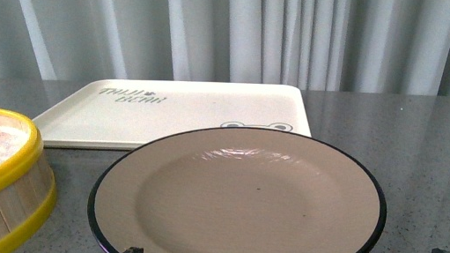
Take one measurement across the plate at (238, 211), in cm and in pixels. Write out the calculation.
Real size ≈ 20.6 cm
Edges: (88, 212), (385, 212)
Size in the image = 385 − 88 = 297 px
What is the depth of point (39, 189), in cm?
30.0
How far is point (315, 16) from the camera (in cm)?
60.1
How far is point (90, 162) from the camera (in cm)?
40.4
